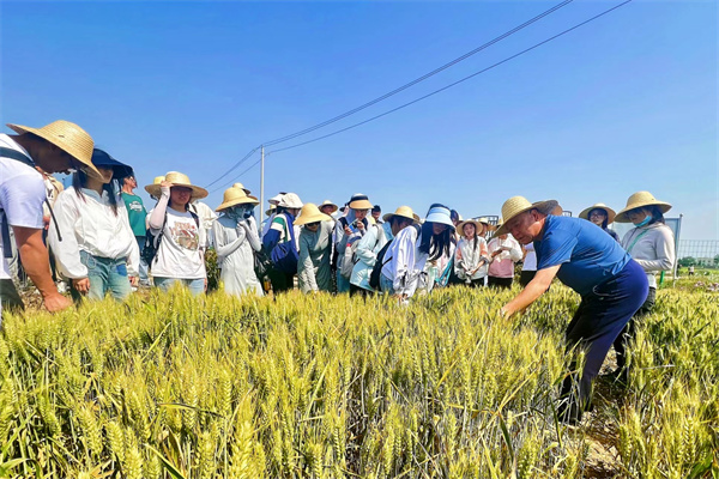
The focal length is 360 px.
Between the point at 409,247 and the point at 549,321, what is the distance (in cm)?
152

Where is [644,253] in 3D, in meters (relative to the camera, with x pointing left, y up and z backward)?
(-3.01, -0.15, -3.79)

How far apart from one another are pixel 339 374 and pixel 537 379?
842mm

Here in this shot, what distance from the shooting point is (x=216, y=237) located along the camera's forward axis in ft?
14.6

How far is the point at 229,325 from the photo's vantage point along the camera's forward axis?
213cm

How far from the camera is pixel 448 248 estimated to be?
14.3 ft

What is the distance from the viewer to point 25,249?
79.8 inches

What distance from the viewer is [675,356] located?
2107 mm

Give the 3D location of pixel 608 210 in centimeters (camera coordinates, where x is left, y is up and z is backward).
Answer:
(-379, 45, -546)

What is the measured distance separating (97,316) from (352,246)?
4.15 meters

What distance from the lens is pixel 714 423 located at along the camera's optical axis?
55.5 inches

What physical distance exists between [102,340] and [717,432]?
2.59 meters

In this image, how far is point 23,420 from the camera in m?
1.08

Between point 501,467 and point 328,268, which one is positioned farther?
point 328,268

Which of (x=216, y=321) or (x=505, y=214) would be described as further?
(x=505, y=214)

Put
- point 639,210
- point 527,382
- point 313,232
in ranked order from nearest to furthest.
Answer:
point 527,382 < point 639,210 < point 313,232

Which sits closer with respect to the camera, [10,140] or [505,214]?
[10,140]

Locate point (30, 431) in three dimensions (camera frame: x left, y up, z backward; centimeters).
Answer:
(103, -60, -112)

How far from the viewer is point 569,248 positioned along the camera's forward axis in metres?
2.43

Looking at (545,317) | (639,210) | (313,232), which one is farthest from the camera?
(313,232)

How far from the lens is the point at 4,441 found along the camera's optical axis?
0.99 meters

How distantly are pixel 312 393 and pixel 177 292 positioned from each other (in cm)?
157

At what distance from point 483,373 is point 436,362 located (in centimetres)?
26
